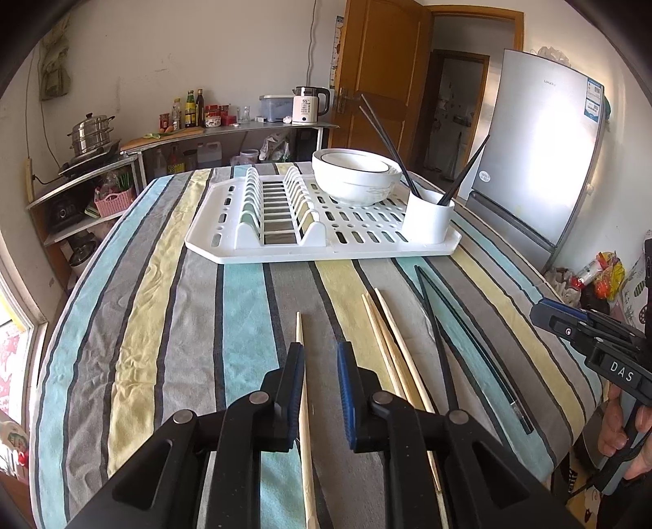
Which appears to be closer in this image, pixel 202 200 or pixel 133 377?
pixel 133 377

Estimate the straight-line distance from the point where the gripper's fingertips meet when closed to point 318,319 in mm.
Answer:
95

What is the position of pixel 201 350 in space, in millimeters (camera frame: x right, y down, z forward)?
(-101, 54, 185)

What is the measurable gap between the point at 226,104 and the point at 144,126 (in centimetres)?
55.2

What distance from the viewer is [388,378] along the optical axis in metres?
0.186

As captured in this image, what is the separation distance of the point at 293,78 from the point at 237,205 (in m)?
1.605

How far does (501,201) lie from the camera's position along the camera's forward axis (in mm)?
838

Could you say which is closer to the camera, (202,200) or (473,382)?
(473,382)

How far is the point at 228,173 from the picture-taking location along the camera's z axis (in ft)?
1.673

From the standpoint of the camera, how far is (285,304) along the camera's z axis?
23.5 cm

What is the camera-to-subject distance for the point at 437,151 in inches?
120.81

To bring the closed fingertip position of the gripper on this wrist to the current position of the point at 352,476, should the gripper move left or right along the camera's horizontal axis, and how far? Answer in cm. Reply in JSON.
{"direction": "right", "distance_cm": 1.9}

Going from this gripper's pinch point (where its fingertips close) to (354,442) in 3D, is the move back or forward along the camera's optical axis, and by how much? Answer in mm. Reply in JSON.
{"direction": "back", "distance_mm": 67}

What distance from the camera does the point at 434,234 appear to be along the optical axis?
324mm

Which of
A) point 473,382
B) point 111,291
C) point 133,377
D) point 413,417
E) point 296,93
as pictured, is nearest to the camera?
point 413,417

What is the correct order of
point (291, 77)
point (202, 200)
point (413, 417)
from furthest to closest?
point (291, 77) → point (202, 200) → point (413, 417)

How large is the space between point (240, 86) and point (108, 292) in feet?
5.355

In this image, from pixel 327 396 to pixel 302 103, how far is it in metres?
1.429

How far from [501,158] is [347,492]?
1188 mm

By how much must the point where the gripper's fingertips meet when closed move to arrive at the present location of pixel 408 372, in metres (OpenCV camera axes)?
(0.070, 0.038, 0.059)

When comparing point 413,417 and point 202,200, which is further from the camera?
point 202,200

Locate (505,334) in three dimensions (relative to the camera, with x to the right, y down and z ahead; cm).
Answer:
(21.1, 5.7, 23.1)

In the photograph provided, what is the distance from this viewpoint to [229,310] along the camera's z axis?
0.725ft

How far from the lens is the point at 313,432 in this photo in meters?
0.149

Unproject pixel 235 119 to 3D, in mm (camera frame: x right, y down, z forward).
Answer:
(-548, -1037, 1249)

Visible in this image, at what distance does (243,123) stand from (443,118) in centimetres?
309.1

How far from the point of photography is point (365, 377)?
0.297ft
